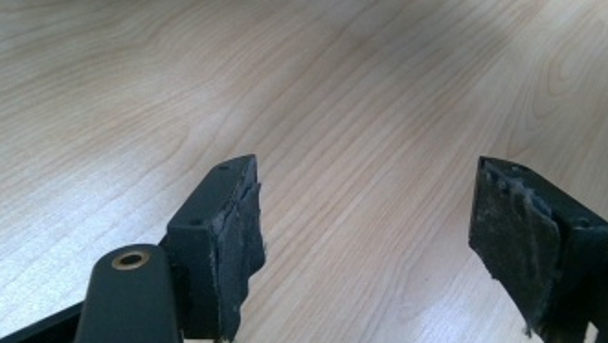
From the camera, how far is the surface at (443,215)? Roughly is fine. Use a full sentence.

In camera coordinates, the surface at (443,215) has a depth of 21 cm.

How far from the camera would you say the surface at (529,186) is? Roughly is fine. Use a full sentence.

The photo places the surface at (529,186) at a depth of 8 cm.

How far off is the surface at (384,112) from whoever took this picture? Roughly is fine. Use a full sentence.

The depth of the surface at (384,112) is 22 cm.

